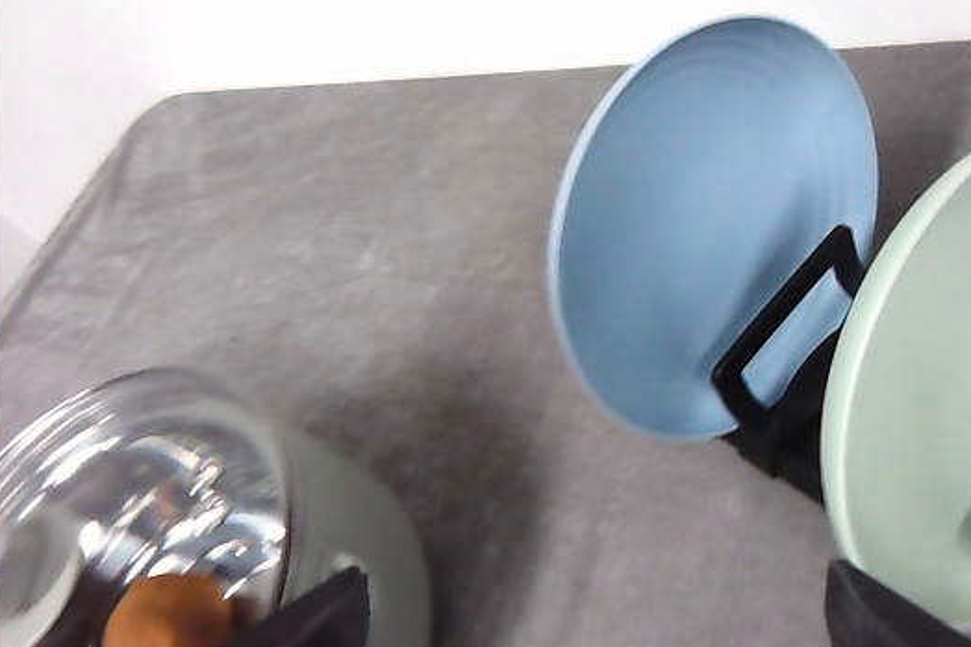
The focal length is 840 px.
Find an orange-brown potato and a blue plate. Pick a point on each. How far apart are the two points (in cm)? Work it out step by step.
Orange-brown potato: at (167, 620), depth ~ 42.2 cm
Blue plate: at (719, 160), depth ~ 41.1 cm
Offset in the image plane ~ 35.7 cm
Depth offset = 42.2 - 41.1 = 1.1 cm
Total distance = sqrt(offset in the image plane**2 + depth offset**2) = sqrt(35.7**2 + 1.1**2) = 35.7 cm
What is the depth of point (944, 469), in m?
0.349
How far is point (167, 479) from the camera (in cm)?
47.3
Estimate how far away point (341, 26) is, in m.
0.758
